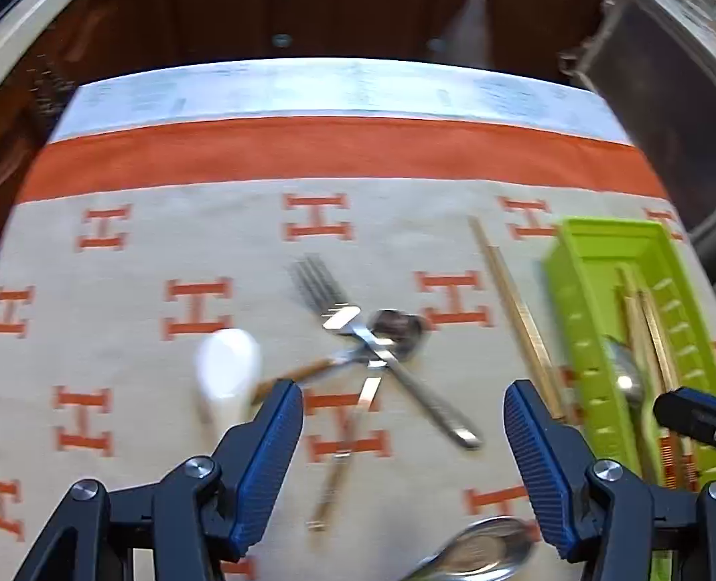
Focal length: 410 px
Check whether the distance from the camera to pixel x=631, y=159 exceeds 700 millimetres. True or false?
False
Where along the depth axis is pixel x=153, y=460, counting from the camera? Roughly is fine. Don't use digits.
Two hundred fourteen millimetres
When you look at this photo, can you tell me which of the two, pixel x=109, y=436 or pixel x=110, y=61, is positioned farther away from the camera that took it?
Pixel x=110, y=61
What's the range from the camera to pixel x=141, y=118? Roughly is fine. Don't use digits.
Three hundred forty-three millimetres
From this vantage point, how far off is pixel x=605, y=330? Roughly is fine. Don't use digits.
Two hundred seventy-five millimetres
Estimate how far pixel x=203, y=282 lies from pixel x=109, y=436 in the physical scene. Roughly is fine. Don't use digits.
One hundred twenty-three millimetres
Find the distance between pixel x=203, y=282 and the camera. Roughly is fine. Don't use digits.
Two hundred sixty-nine millimetres
